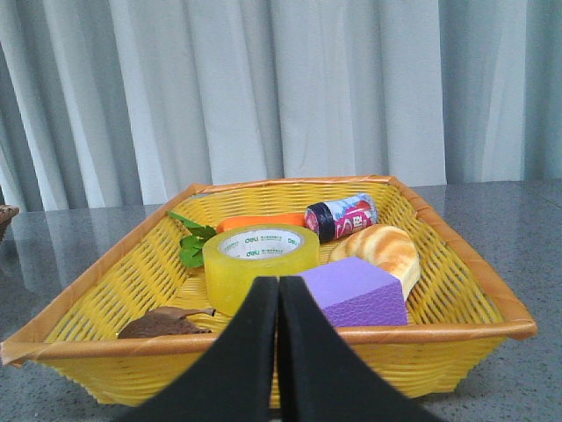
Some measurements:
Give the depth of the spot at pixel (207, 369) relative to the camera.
Close to 7.0 centimetres.
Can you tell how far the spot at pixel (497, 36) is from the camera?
64.4 centimetres.
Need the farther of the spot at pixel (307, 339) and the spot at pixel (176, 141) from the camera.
It's the spot at pixel (176, 141).
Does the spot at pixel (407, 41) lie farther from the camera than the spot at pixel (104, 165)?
nope
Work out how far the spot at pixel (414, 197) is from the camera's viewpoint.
About 47.0 centimetres.
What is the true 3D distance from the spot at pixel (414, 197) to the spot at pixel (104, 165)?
Roughly 54.4 centimetres in a straight line.
